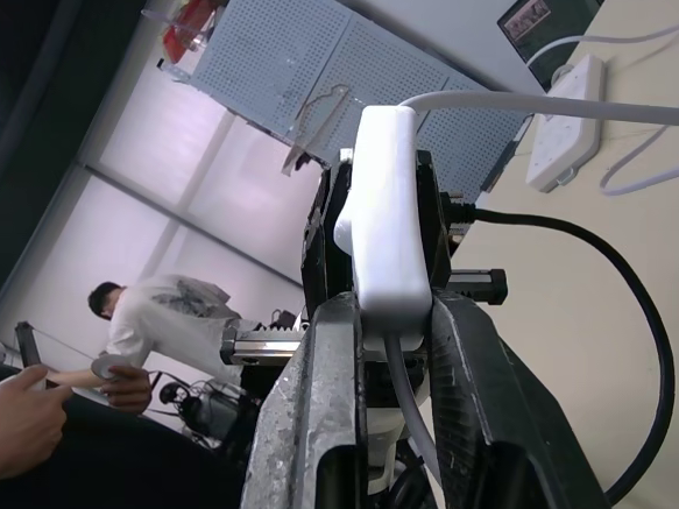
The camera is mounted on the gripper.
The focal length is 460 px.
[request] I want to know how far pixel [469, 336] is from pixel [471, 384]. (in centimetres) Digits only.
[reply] 1.0
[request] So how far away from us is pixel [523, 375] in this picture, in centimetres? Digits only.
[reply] 6.7
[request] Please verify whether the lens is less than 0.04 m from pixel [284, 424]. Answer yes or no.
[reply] No.
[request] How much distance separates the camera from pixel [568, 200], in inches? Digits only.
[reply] 18.7
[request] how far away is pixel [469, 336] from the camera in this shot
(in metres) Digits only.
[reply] 0.074
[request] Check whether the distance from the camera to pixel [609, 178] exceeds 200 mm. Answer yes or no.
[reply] Yes.
